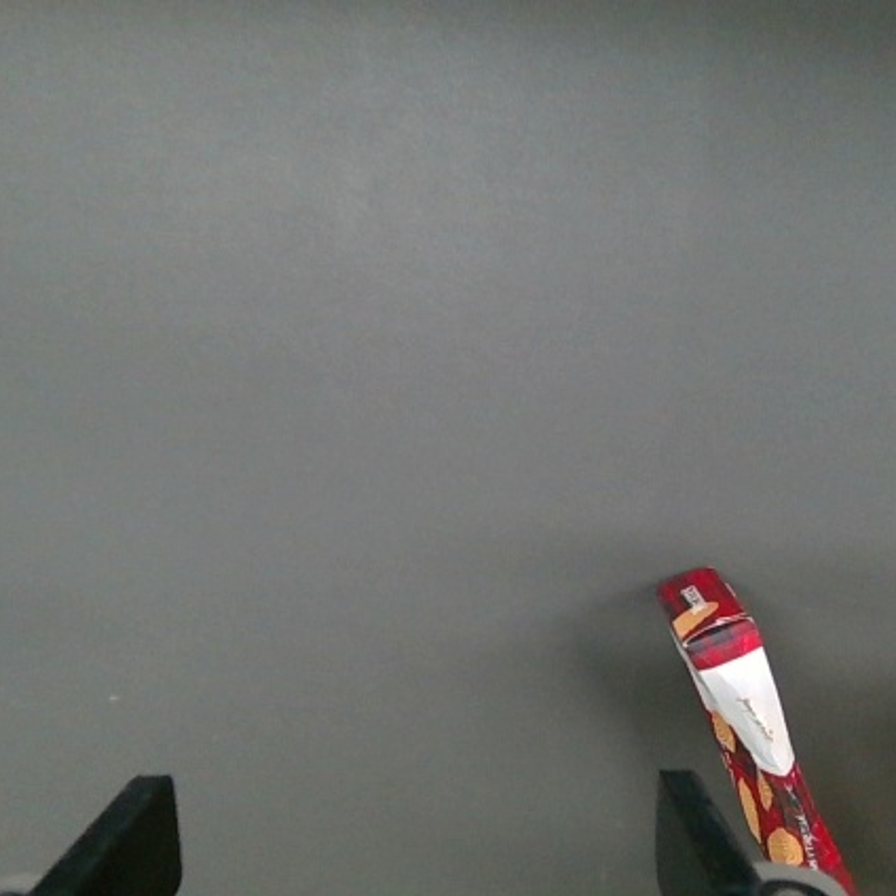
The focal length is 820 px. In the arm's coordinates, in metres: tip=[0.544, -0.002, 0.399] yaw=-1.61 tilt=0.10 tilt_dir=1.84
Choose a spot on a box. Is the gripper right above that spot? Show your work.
Box: at (751, 734)
Where the gripper would land: (508, 479)
Offset right in the picture ≈ 0.142 m
Offset up in the picture ≈ -0.129 m
Picture right, in the arm's axes = (cos(yaw), sin(yaw)) = (cos(-1.61), sin(-1.61)) = (-0.039, -0.999)
Picture up, in the arm's axes = (-sin(yaw), cos(yaw)) = (0.999, -0.039)
Move = offset right × picture right + offset up × picture up = 0.142 × (-0.039, -0.999) + (-0.129) × (0.999, -0.039) = (-0.134, -0.137) m
New position = tip + move = (0.544, -0.002) + (-0.134, -0.137) = (0.410, -0.139) m
Distance to move = √((-0.134)² + (-0.137)²) = 0.192 m
Lined up (within 0.02 m)? 0.192 ≥ 0.02, so no
